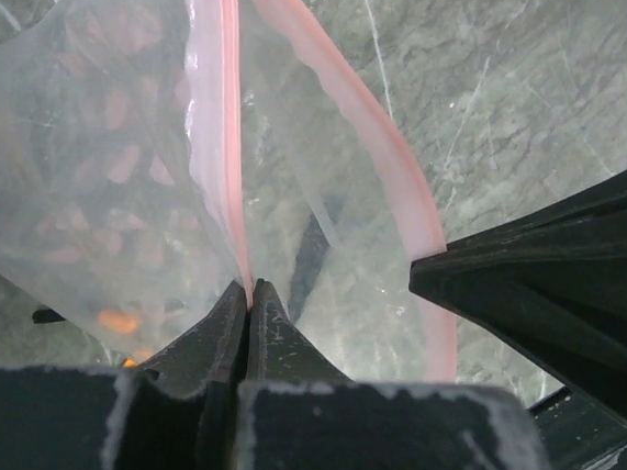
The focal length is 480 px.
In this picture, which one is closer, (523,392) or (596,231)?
(596,231)

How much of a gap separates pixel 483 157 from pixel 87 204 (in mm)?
328

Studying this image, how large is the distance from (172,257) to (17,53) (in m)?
0.211

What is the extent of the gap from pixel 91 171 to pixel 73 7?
0.437ft

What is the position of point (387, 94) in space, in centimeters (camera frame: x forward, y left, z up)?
(38.4, -5.8, 11.2)

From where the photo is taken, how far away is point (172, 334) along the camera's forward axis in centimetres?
39.8

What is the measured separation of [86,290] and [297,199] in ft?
0.642

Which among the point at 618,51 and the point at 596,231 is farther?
the point at 618,51

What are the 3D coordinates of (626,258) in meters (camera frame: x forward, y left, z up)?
(0.125, -0.079, -0.006)

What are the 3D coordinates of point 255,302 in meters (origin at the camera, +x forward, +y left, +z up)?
(0.119, 0.015, -0.017)

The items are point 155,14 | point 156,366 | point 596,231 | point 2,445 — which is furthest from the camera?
point 155,14

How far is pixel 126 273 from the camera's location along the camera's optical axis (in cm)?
39.2

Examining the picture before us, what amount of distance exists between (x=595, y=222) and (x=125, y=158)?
1.138 feet

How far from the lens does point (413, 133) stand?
389mm

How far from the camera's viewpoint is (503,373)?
41.4 centimetres

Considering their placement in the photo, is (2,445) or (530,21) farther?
(530,21)

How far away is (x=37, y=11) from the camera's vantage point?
1.197 feet

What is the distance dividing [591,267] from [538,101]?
0.301 m

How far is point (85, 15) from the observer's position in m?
0.367

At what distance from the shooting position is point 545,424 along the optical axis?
1.373 ft

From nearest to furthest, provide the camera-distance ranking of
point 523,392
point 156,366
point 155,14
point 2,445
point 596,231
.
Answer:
1. point 2,445
2. point 156,366
3. point 596,231
4. point 155,14
5. point 523,392

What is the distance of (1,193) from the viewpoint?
0.378 metres

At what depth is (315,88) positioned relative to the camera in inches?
15.00
